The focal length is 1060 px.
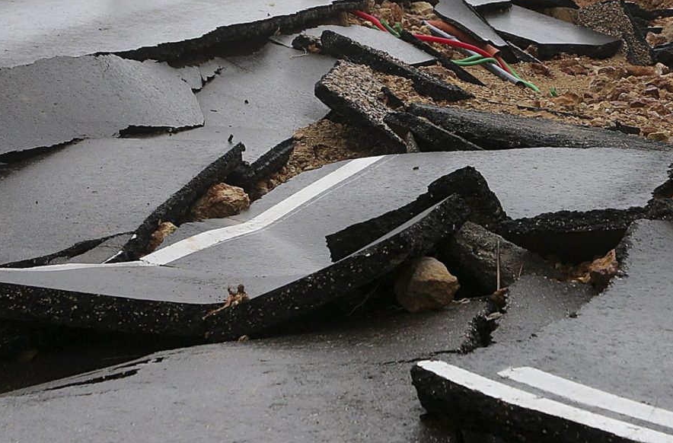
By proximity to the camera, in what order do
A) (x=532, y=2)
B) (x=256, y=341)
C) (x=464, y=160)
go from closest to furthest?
1. (x=256, y=341)
2. (x=464, y=160)
3. (x=532, y=2)

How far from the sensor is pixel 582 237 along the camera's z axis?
4056 mm

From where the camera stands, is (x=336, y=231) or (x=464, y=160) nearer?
(x=336, y=231)

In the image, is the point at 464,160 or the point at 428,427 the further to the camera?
the point at 464,160

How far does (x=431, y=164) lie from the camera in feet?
16.9

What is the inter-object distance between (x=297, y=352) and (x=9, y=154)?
2849mm

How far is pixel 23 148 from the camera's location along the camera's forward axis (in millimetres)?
5559

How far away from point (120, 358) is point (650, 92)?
7229 mm

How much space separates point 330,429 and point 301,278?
733mm

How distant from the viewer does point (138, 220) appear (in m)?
4.63

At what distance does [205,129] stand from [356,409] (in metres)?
3.78

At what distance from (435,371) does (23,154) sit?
11.8 ft

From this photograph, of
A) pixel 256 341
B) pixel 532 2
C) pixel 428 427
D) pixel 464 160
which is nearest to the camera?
pixel 428 427

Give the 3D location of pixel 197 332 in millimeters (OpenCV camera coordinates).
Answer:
(-438, 349, 3387)

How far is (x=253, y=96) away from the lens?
738cm

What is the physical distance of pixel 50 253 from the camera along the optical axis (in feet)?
14.2

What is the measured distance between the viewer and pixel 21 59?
22.5 feet

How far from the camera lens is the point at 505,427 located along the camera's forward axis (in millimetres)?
2382

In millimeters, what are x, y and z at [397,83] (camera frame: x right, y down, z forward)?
(462, -1040, 7916)

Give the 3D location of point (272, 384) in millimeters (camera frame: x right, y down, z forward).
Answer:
(-178, 454, 2979)

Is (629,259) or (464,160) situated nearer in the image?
(629,259)

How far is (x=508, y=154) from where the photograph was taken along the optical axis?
5.16 m

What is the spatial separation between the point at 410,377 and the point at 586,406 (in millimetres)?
579
